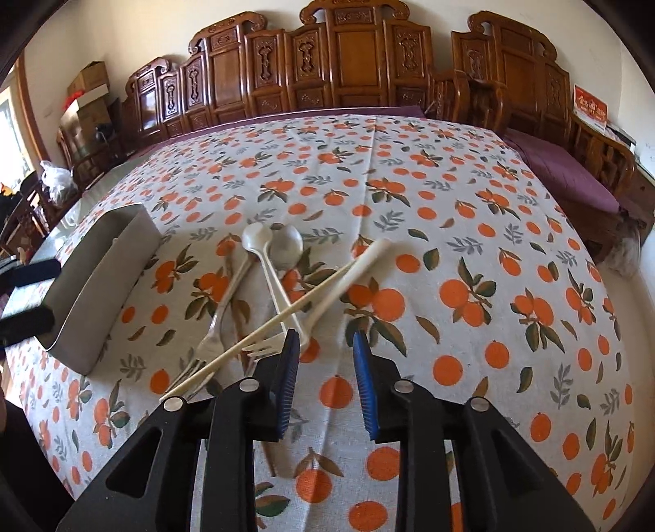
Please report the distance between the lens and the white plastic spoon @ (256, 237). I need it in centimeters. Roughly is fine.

roughly 21 cm

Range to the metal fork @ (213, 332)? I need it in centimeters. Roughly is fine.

roughly 18 cm

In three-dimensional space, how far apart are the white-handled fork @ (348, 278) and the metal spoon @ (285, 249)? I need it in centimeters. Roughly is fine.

roughly 6 cm

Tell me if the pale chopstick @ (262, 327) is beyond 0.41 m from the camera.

nope

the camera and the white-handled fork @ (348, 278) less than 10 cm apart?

nope

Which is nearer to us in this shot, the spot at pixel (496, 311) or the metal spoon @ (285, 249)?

the spot at pixel (496, 311)

